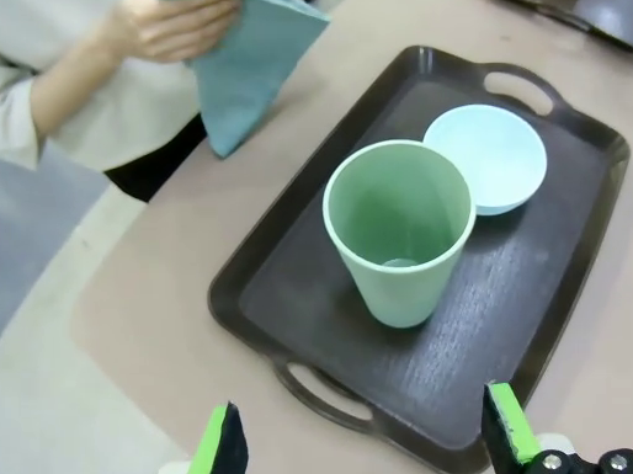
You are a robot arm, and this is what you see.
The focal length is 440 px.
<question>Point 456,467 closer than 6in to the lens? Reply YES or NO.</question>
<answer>NO</answer>
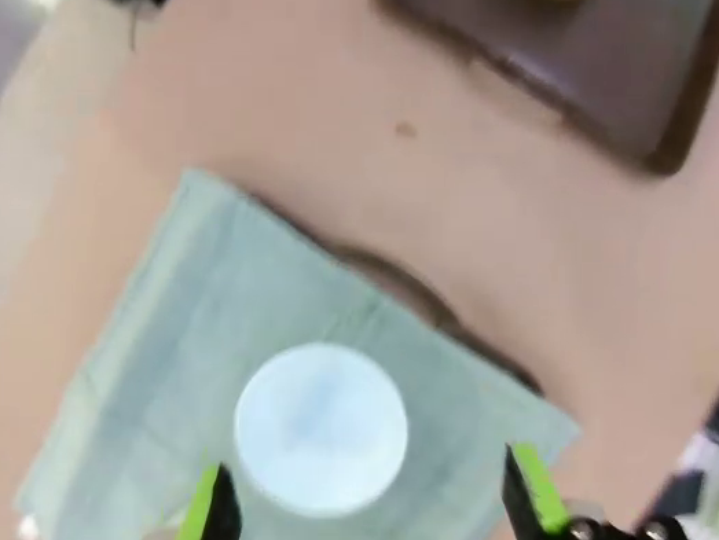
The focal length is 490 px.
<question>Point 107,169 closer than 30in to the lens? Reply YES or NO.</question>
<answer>YES</answer>
